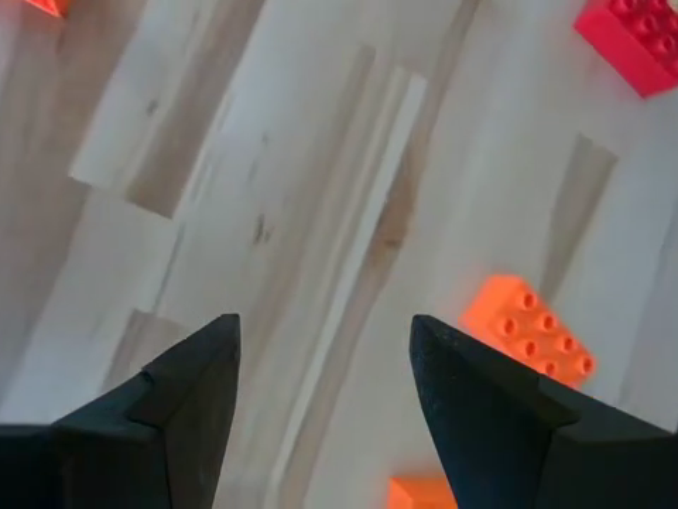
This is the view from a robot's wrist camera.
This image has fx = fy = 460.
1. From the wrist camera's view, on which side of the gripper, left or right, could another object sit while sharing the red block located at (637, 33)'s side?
right
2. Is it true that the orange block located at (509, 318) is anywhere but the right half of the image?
no
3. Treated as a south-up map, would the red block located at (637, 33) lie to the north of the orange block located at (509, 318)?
no
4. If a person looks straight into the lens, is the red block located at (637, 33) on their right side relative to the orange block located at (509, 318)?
no
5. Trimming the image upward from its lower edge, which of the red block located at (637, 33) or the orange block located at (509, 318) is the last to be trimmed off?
the red block
